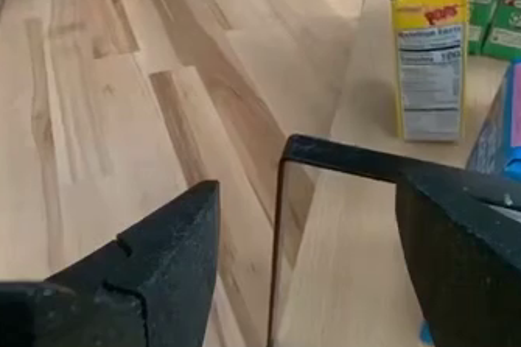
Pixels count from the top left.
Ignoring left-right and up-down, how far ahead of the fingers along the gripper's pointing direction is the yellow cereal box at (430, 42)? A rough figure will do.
The fingertips would draw even with the yellow cereal box at (430, 42) after a forward move of 20 centimeters.
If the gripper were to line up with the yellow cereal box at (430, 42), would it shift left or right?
The lateral correction needed for the yellow cereal box at (430, 42) is to the right.
